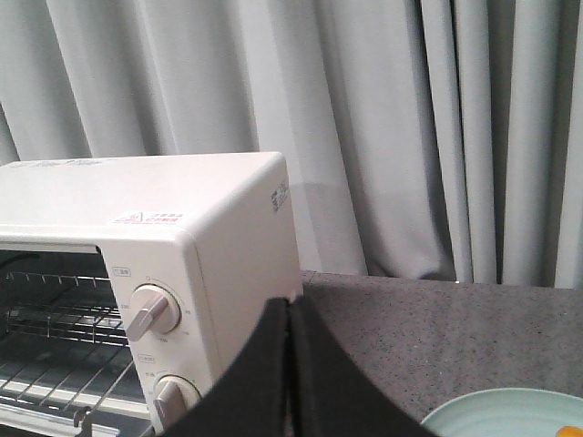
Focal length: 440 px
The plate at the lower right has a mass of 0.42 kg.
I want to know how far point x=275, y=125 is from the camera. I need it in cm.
55.9cm

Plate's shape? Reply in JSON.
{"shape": "round"}

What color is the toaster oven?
The toaster oven is white.

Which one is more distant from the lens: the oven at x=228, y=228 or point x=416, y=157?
point x=416, y=157

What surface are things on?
They are on a dark, speckled countertop.

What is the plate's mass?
0.42 kg

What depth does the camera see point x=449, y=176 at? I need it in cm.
53.8cm

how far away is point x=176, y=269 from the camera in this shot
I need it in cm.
28.2cm

